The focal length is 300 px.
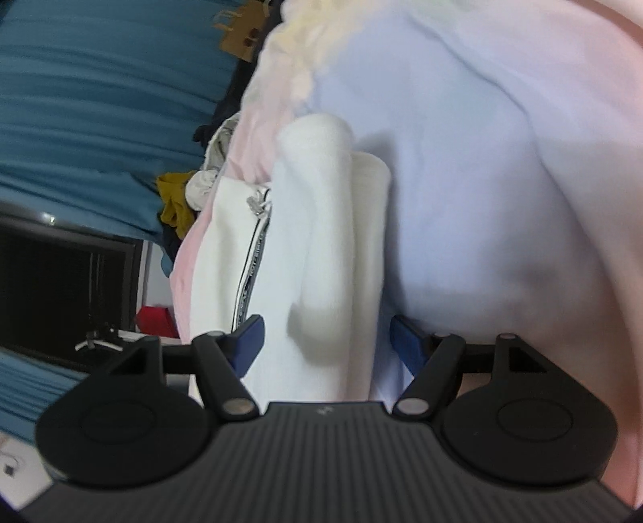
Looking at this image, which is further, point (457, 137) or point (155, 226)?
point (155, 226)

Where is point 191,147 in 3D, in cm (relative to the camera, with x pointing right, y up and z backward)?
(-68.9, 53.1, -131.6)

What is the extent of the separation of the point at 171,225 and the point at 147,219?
258mm

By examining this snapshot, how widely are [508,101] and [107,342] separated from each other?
1673mm

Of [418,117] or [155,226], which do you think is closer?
[418,117]

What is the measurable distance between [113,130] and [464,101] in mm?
1619

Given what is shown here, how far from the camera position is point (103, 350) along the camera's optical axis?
112.3 centimetres

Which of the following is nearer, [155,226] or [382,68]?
[382,68]

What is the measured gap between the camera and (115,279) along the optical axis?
4.910 ft

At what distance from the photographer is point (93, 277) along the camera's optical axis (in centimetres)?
143.2

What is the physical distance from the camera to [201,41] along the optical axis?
3.896ft

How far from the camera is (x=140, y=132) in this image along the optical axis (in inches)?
46.87

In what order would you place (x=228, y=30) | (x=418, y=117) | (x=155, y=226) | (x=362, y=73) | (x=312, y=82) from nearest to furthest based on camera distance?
(x=418, y=117) → (x=362, y=73) → (x=312, y=82) → (x=228, y=30) → (x=155, y=226)

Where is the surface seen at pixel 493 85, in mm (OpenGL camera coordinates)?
(83, 86, -119)

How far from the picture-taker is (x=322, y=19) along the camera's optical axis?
0.929 feet

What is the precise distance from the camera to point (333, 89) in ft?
0.782

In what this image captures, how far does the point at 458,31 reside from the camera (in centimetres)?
13.4

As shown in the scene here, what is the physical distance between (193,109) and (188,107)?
30mm

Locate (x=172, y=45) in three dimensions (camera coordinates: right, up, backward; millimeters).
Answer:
(-825, 1089, -1130)

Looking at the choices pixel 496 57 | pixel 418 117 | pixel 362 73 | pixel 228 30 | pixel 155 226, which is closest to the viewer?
pixel 496 57

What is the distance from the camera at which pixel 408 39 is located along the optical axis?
6.65 inches

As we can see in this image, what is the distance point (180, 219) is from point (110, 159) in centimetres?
67.7

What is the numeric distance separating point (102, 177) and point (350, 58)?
1.442m
